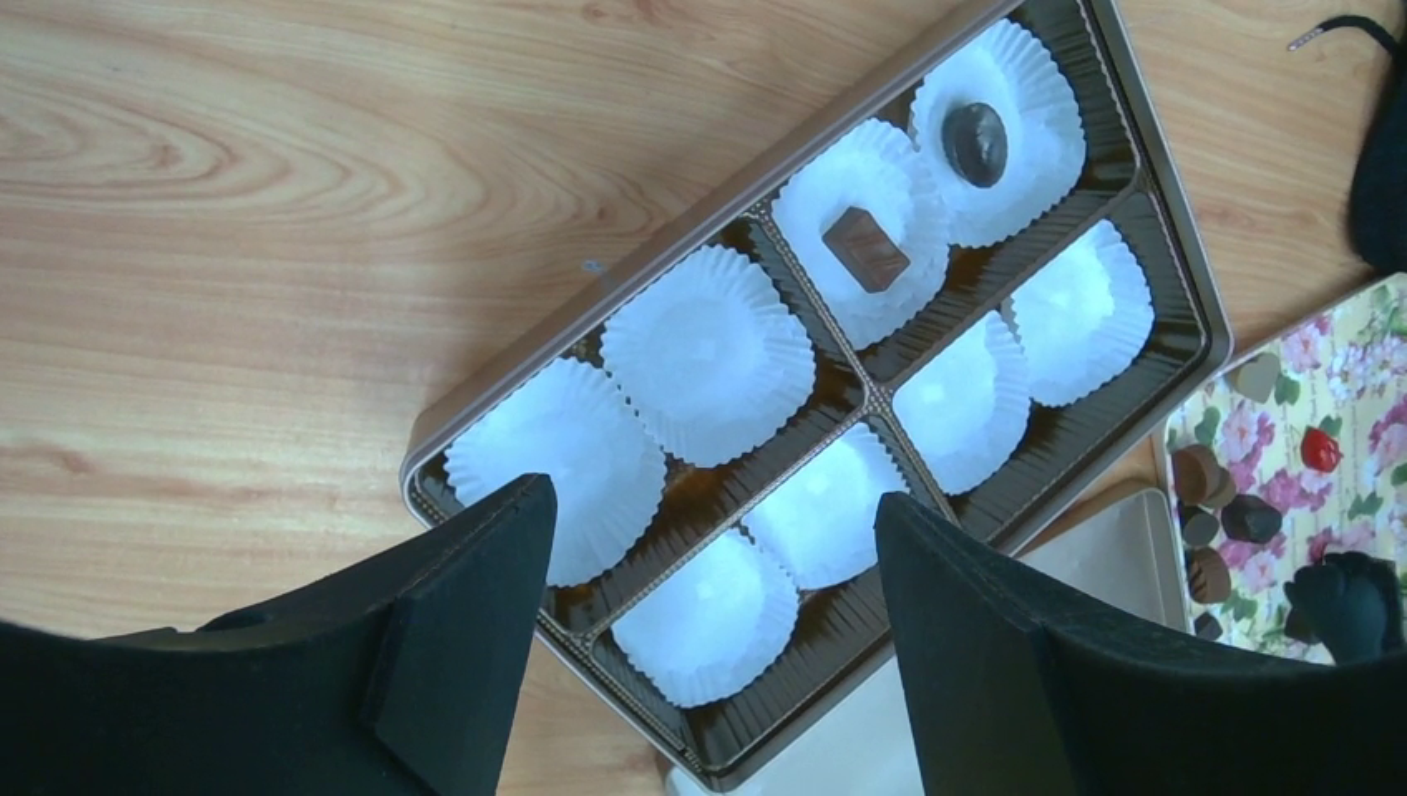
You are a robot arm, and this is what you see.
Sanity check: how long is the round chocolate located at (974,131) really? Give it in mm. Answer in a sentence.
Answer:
The overall length of the round chocolate located at (974,131) works out to 37 millimeters.
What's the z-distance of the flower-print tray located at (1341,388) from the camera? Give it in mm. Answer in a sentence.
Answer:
The estimated depth of the flower-print tray located at (1341,388) from the camera is 447 millimeters.
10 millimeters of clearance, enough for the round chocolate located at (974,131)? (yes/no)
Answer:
No
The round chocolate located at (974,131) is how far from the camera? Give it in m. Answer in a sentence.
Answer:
Seen from the camera, the round chocolate located at (974,131) lies at a depth of 0.31 meters.
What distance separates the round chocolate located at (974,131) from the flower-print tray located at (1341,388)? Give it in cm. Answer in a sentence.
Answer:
The estimated distance from the flower-print tray located at (1341,388) to the round chocolate located at (974,131) is 33 centimeters.
